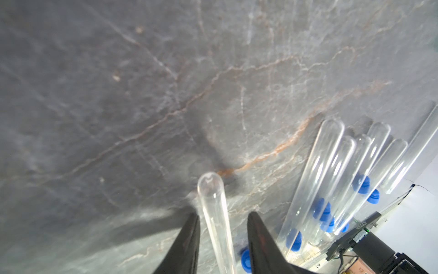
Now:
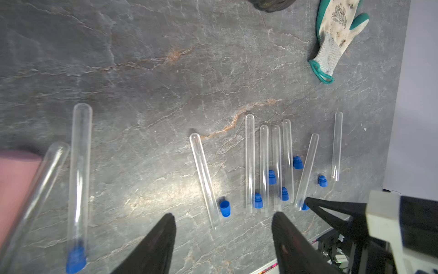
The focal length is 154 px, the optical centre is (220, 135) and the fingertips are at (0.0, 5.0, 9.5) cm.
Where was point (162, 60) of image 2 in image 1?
out of view
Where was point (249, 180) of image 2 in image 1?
[290, 218]
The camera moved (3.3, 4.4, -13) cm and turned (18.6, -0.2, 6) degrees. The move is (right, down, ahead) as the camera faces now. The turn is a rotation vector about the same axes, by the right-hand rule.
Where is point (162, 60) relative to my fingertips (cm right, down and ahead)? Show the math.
Same point in image 1: out of view, so can't triangulate
Estimated depth: about 17.7 cm
Right of the camera: about -6.7 cm
Down from the camera: about -8.1 cm
From the fingertips = (right, down, depth) - fingertips = (-6.7, -8.1, 17.7) - (0.0, 5.0, 9.5) = (-6.7, -13.1, 8.2) cm
Between the fingers? no
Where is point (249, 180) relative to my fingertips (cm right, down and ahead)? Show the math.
Same point in image 1: (290, 218)
Lens distortion: small
Without the rotation = (290, 218) rotated by (-18.6, 0.2, -6) degrees = (324, 288)
Parallax in y = 288 - 180 = 108 px
Pixels from centre = 288 - 135 = 153 px
Depth = (focal length * move down - pixels from centre * move ahead) / parallax = (154 * 4.4 - 153 * (-13)) / 108 = (677.6 - (-1989)) / 108 = 2666.6 / 108 = 24.7 cm
Right of the camera: about 4.6 cm
Down from the camera: about 6.8 cm
From the fingertips = (right, down, depth) - fingertips = (4.6, 6.8, 24.7) - (0.0, 5.0, 9.5) = (4.6, 1.8, 15.2) cm
Between the fingers? no
